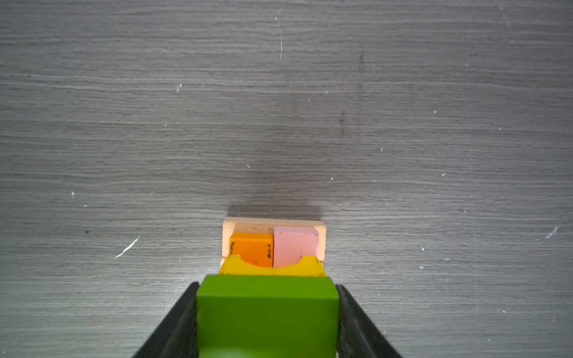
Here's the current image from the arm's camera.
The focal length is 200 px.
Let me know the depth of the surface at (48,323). Approximately 16.0 centimeters
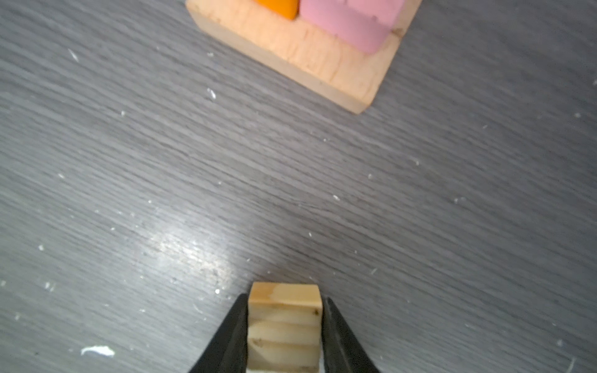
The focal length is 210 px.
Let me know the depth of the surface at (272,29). Approximately 7.4 centimeters
